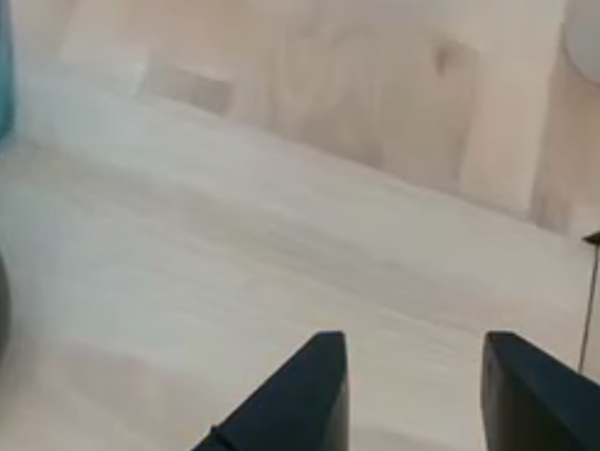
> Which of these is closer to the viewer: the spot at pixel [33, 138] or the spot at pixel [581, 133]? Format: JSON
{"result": "spot at pixel [33, 138]"}
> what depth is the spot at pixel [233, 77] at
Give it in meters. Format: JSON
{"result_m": 0.455}
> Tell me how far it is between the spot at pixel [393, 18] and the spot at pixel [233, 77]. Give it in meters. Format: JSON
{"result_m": 0.110}
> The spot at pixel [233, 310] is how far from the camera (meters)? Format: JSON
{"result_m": 0.370}
